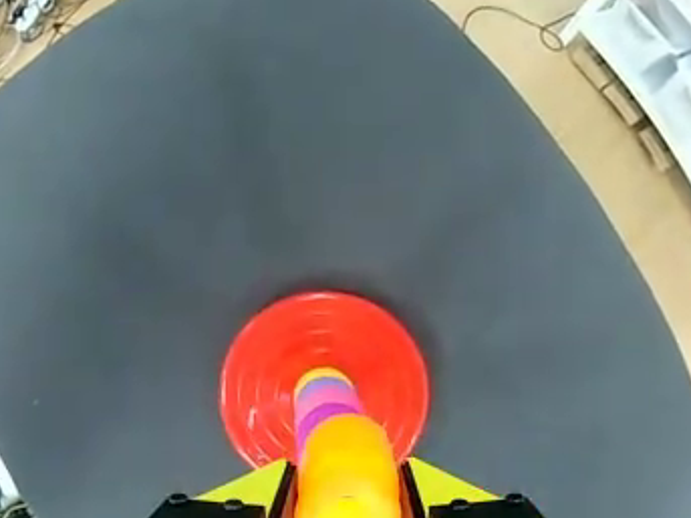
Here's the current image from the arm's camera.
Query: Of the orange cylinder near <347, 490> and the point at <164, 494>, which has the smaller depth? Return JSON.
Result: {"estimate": "orange cylinder near <347, 490>"}
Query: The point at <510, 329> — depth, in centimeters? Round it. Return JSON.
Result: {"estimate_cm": 36}
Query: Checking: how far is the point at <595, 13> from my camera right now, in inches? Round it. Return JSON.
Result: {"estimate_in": 44}
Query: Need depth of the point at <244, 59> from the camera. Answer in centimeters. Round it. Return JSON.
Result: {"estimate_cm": 40}
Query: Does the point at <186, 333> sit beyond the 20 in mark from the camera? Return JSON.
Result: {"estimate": false}
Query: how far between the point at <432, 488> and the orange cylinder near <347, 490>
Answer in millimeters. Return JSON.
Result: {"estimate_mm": 21}
